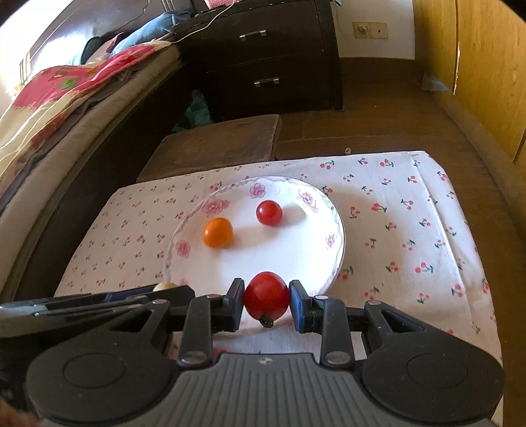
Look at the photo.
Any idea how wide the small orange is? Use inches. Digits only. 1.3
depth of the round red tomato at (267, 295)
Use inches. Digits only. 5.0
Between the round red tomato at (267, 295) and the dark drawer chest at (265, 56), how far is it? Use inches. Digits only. 34.6
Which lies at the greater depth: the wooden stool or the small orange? wooden stool
